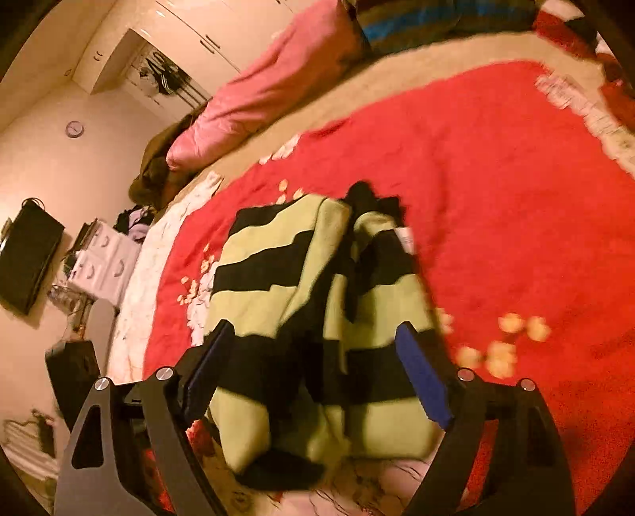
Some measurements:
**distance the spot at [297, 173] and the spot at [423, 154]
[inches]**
7.5 inches

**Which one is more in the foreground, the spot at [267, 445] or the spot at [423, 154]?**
the spot at [267, 445]

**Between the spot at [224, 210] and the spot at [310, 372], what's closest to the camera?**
the spot at [310, 372]

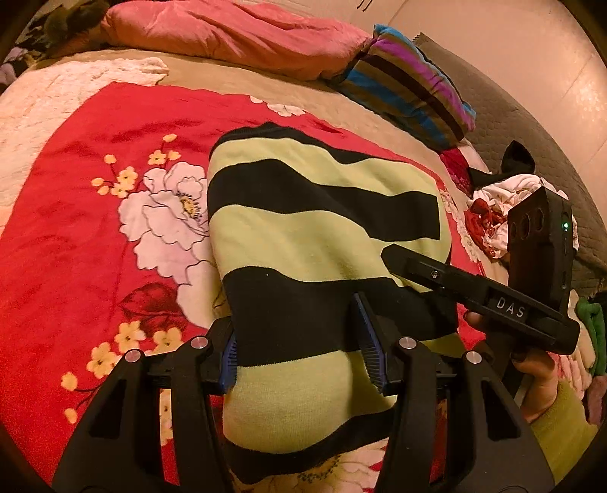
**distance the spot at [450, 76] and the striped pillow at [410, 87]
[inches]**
39.9 inches

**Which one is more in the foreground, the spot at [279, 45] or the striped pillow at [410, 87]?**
the spot at [279, 45]

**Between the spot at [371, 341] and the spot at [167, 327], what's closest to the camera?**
the spot at [371, 341]

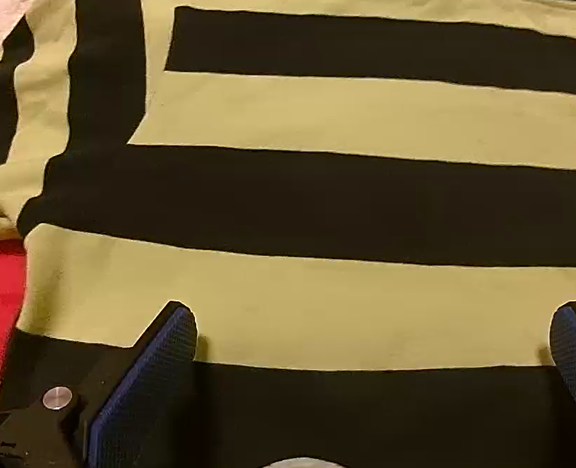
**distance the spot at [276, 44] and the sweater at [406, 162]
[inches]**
3.3 inches

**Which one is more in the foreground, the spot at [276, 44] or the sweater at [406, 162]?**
the sweater at [406, 162]

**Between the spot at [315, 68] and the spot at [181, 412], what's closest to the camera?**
the spot at [181, 412]

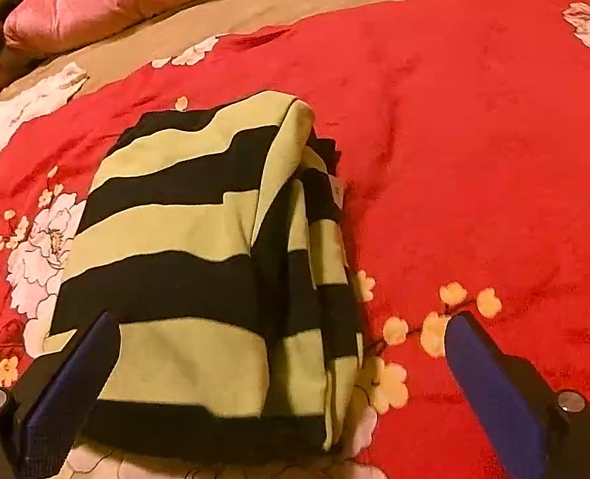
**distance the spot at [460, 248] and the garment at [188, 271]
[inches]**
6.0 inches

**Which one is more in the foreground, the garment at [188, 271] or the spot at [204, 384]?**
the spot at [204, 384]

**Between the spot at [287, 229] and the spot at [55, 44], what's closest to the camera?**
the spot at [287, 229]

